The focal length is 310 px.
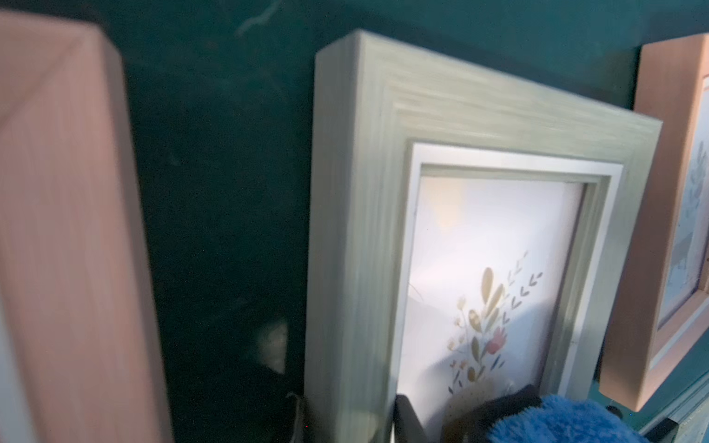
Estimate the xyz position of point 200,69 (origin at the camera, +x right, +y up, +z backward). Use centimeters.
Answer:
(-3.1, 2.9, -6.2)

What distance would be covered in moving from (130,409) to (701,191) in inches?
11.46

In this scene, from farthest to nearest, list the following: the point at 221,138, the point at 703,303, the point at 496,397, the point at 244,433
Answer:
the point at 703,303
the point at 496,397
the point at 244,433
the point at 221,138

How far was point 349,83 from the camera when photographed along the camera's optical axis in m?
0.061

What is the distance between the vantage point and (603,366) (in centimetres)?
19.9

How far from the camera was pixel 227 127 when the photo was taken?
67 mm

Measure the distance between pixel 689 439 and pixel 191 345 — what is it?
622 millimetres

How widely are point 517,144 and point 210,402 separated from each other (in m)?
0.104

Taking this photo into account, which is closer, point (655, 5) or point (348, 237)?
point (348, 237)

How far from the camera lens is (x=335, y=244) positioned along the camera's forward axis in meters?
0.069

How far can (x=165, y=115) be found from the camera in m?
0.061

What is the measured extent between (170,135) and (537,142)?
0.311ft

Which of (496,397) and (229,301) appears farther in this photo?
(496,397)

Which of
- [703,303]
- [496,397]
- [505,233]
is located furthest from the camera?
[703,303]

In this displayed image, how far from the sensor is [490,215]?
105 millimetres

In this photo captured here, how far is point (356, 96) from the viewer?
0.200ft

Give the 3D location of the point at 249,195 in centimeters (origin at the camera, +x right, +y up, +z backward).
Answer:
(-2.5, 0.6, -7.2)

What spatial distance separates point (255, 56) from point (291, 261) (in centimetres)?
4.6

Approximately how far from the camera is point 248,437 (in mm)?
89

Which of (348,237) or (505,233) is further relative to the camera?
(505,233)

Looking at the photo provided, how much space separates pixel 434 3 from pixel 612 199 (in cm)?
9.9

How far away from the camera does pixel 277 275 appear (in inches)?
3.18

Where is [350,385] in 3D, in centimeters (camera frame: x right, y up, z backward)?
(-0.1, -3.6, -7.6)
